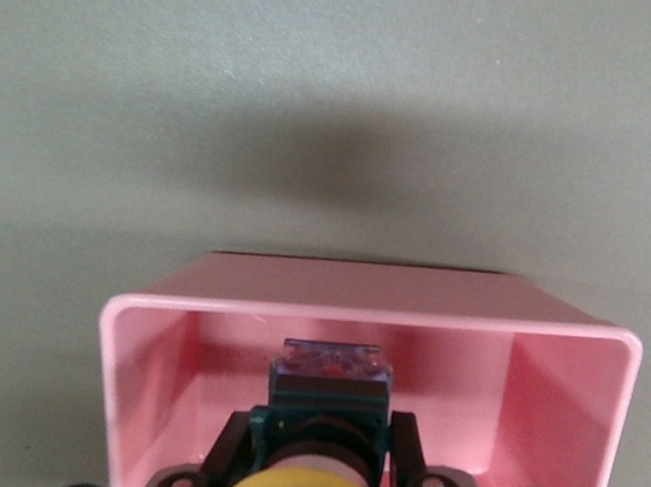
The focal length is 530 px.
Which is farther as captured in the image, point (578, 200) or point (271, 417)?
point (578, 200)

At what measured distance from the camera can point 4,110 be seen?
0.649 feet

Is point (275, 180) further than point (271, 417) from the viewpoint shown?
Yes

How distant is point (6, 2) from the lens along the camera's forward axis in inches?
7.45

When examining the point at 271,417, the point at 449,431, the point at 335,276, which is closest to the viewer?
the point at 271,417

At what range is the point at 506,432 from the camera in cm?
21.8

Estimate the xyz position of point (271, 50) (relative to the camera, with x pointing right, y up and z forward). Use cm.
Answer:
(-1.9, 6.9, 19.2)

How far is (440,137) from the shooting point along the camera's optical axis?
0.199 meters

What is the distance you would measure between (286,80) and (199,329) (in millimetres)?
103

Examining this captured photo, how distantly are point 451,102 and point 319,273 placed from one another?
0.265 ft

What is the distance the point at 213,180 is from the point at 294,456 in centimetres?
11.4

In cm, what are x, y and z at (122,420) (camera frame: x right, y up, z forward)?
(-5.4, -4.8, 14.5)

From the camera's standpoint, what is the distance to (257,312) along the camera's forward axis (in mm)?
142

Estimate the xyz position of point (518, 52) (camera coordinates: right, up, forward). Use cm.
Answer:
(7.1, 7.1, 19.2)

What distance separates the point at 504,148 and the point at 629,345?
3.45 inches

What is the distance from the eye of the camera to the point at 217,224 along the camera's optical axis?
207mm

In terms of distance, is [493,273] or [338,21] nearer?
[338,21]

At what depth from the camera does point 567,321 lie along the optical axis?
0.475ft

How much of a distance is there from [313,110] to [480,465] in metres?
0.168

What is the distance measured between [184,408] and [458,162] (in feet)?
0.460

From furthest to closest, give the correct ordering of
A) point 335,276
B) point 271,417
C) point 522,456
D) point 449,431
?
1. point 449,431
2. point 522,456
3. point 335,276
4. point 271,417

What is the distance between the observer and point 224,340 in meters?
0.217

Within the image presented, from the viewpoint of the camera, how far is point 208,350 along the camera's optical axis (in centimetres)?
21.8
